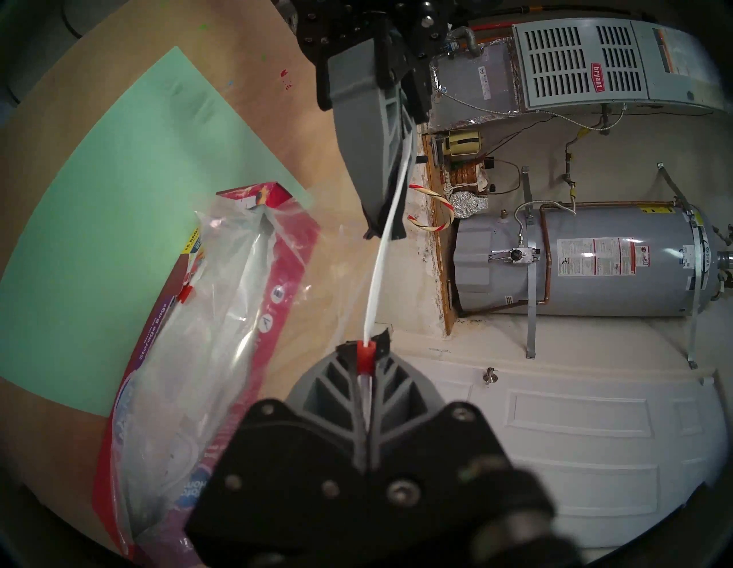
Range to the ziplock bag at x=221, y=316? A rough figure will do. 6 inches
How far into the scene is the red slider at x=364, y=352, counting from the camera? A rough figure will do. 4 inches
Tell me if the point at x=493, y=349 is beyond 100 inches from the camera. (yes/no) no
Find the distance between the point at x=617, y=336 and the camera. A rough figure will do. 51 inches
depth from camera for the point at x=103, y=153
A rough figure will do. 6 inches
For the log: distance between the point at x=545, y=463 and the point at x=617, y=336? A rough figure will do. 35 inches
